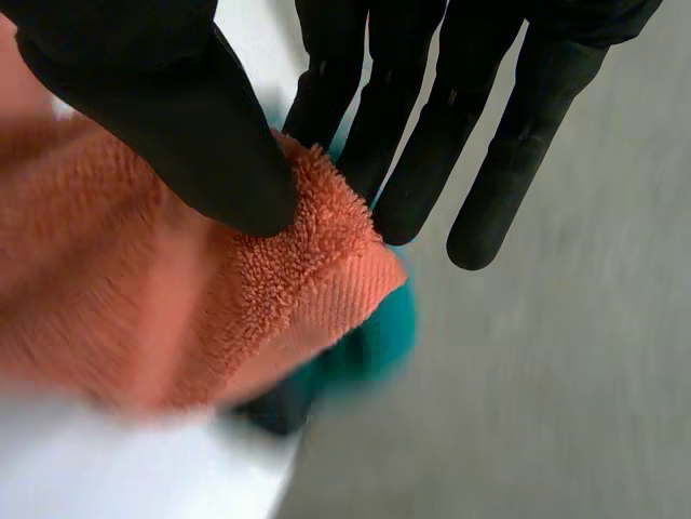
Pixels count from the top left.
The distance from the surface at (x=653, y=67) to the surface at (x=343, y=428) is 81.9 cm.
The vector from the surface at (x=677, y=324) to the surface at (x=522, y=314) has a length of 21.7 cm.
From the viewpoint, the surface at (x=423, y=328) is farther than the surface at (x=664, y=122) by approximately 22.9 cm.
